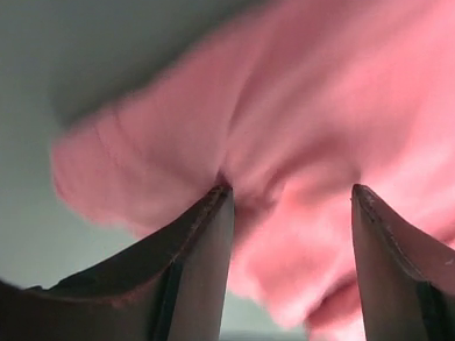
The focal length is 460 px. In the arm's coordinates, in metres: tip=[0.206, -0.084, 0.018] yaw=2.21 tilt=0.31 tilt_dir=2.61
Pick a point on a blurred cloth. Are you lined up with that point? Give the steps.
Blurred cloth: at (433, 62)
Going straight down, the gripper lands at: (290, 190)
Gap right in the picture ~ 0.043 m
Gap up in the picture ~ 0.043 m
Picture right, in the arm's axes = (cos(yaw), sin(yaw)) = (cos(2.21), sin(2.21)) = (-0.597, 0.803)
Picture up, in the arm's axes = (-sin(yaw), cos(yaw)) = (-0.803, -0.597)
Move = gap right * picture right + gap up * picture up = 0.043 * (-0.597, 0.803) + 0.043 * (-0.803, -0.597) = (-0.060, 0.009) m
New position = tip + move = (0.206, -0.084) + (-0.060, 0.009) = (0.146, -0.075) m
Distance to move = sqrt((-0.060)**2 + 0.009**2) = 0.061 m
Lined up (within 0.02 m)? 0.061 >= 0.02, so no
